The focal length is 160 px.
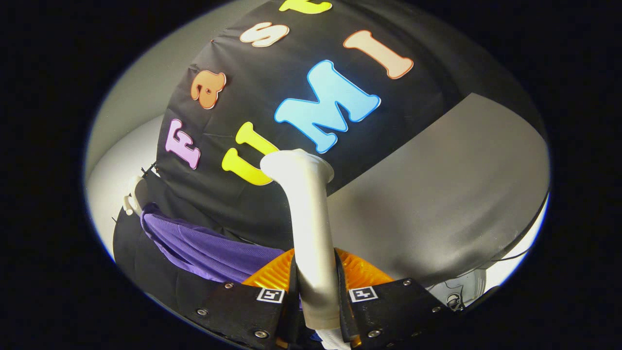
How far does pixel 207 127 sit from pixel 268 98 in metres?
0.36

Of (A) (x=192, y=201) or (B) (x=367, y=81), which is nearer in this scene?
(B) (x=367, y=81)

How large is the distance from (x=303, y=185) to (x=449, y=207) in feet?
0.65

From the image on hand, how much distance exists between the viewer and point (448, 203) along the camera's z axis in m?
0.16

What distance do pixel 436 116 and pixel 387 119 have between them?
9.85 inches

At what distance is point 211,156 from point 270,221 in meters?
0.54

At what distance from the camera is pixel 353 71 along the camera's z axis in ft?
1.45

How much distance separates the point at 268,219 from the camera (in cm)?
87.6

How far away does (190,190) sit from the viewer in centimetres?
78.0

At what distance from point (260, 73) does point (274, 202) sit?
0.71 meters

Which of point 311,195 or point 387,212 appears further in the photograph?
point 387,212

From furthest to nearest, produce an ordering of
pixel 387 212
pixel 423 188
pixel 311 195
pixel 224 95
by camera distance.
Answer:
pixel 224 95, pixel 387 212, pixel 423 188, pixel 311 195

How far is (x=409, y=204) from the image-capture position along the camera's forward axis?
0.752 ft

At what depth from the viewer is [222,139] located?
24.98 inches

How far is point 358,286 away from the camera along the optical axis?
0.246ft

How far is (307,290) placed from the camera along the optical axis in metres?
0.09

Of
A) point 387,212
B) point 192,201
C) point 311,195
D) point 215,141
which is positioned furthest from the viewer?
point 192,201

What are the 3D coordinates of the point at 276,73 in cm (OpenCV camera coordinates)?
(-15.4, -47.7, 46.6)

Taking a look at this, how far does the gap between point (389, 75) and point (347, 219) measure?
0.61 meters

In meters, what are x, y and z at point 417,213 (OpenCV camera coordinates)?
(0.157, 0.058, 0.208)

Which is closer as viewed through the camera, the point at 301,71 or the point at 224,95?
the point at 301,71

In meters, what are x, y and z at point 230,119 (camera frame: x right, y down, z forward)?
(-0.378, -0.311, 0.582)

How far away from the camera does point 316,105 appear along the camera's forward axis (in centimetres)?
53.4
